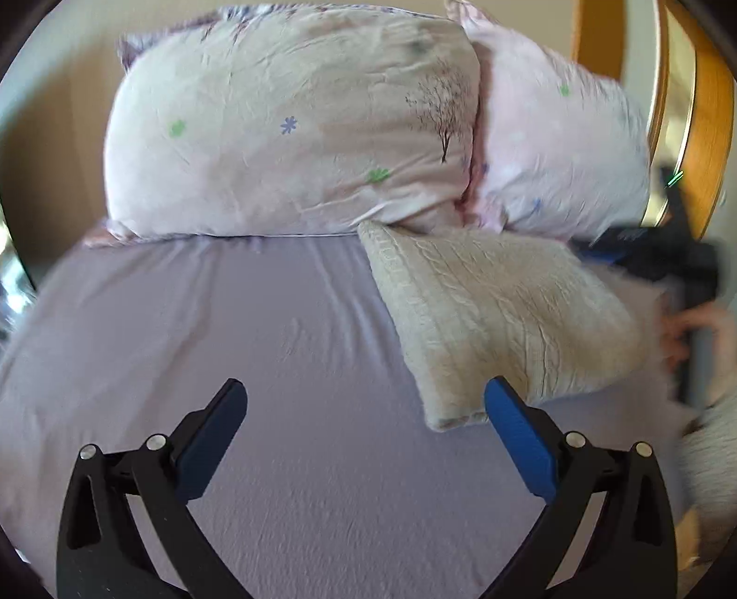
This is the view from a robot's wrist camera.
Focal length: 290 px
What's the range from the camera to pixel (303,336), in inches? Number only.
8.5
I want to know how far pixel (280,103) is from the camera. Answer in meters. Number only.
0.249
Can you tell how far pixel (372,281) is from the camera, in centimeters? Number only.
27.5
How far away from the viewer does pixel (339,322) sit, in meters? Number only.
0.231
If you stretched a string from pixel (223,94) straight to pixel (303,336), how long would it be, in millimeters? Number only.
282
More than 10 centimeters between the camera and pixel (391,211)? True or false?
True
